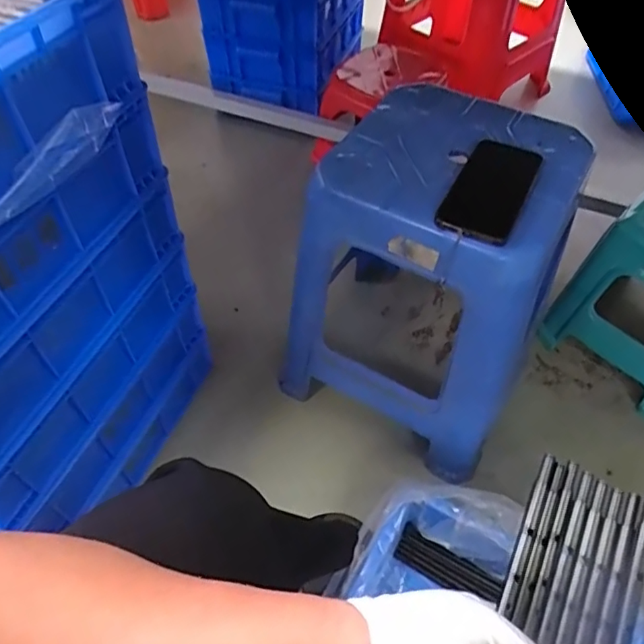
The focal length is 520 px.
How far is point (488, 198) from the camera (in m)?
0.55
